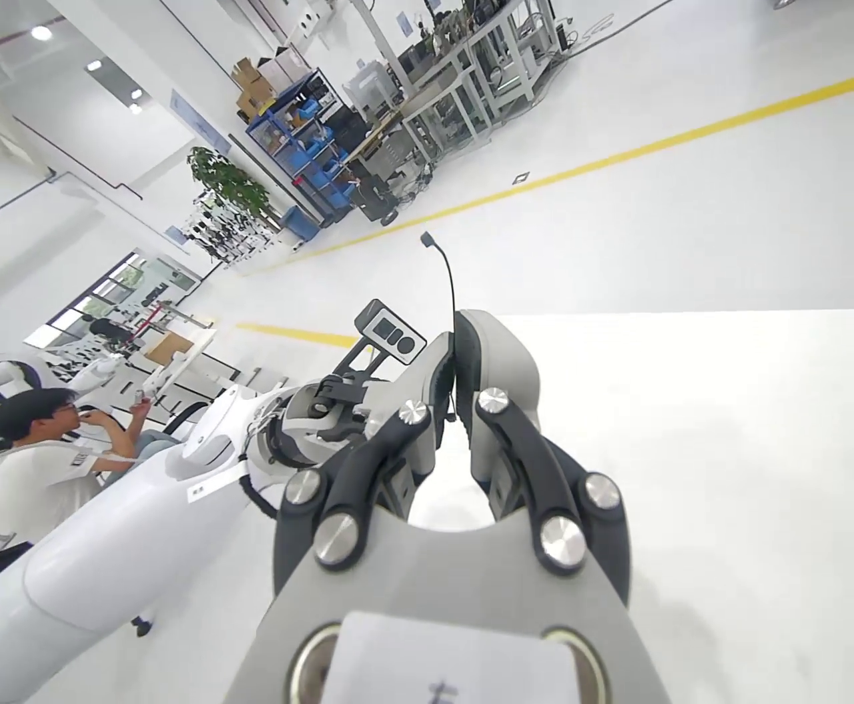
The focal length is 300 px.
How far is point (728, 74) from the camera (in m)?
1.74
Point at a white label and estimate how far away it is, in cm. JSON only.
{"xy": [401, 661], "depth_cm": 4.4}
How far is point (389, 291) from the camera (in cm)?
245.4
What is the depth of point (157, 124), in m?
4.87
